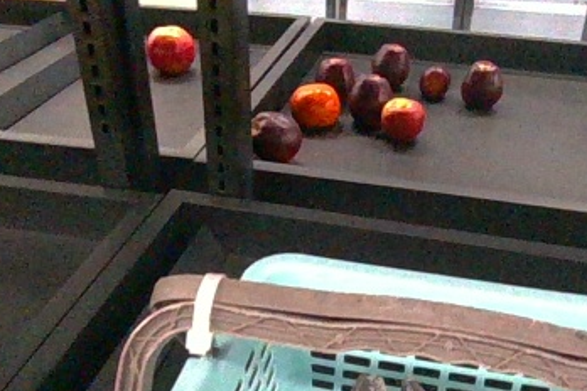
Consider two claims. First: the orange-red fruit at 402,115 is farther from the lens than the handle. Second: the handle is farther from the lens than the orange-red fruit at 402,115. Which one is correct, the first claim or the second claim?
The first claim.
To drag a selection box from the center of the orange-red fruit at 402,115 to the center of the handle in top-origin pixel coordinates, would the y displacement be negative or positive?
Positive.
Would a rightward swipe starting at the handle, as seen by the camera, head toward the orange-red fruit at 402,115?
Yes.
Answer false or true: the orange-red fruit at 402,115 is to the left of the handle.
False.
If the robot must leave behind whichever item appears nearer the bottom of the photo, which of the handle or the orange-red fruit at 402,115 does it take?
The orange-red fruit.
